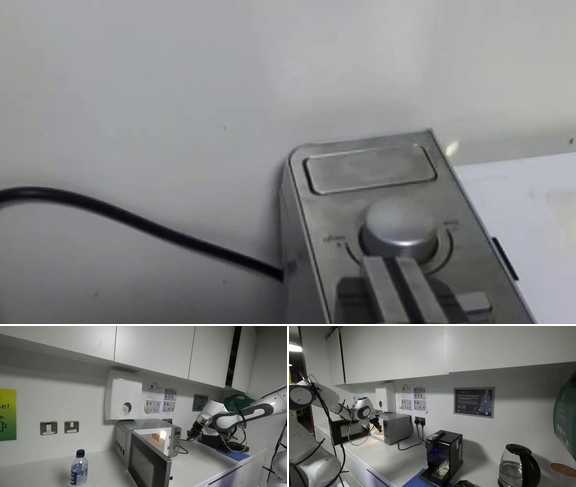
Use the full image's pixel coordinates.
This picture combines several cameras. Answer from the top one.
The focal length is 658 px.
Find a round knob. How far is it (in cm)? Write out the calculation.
Location: (400, 227)
Endpoints: (363, 224), (437, 234)
Apparent size = √((437 − 363)² + (234 − 224)²) = 75 px
Real size ≈ 3.0 cm
Depth = focal length × real size ÷ apparent size = 658 × 3.0 ÷ 75 = 26.3 cm
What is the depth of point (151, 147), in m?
0.34
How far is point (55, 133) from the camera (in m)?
0.32
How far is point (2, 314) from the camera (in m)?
0.41
